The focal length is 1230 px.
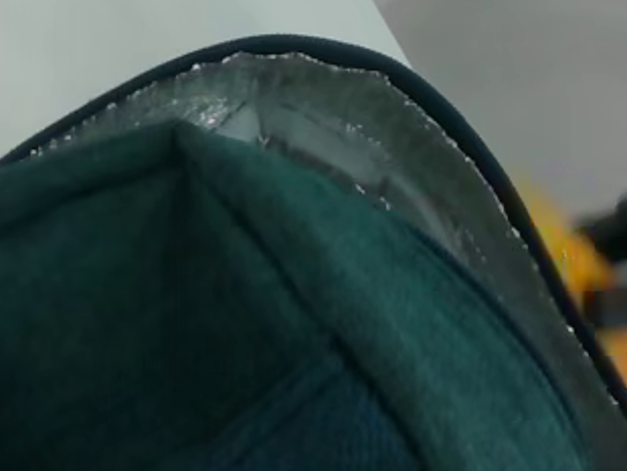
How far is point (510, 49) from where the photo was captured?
1.596 metres

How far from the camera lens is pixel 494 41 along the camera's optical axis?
159.7 centimetres

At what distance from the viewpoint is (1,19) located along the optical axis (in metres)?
0.509

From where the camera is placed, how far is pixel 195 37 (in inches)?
25.75

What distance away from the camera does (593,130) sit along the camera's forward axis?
1.603 metres

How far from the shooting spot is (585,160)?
1.619 m

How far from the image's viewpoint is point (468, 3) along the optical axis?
5.214ft

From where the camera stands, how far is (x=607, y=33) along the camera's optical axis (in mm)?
1562

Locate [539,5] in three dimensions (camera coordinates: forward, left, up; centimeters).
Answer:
(156.9, -27.9, 28.8)

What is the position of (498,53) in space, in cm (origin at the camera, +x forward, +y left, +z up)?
(160.1, -23.5, 23.3)

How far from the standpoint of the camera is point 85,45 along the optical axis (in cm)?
55.8
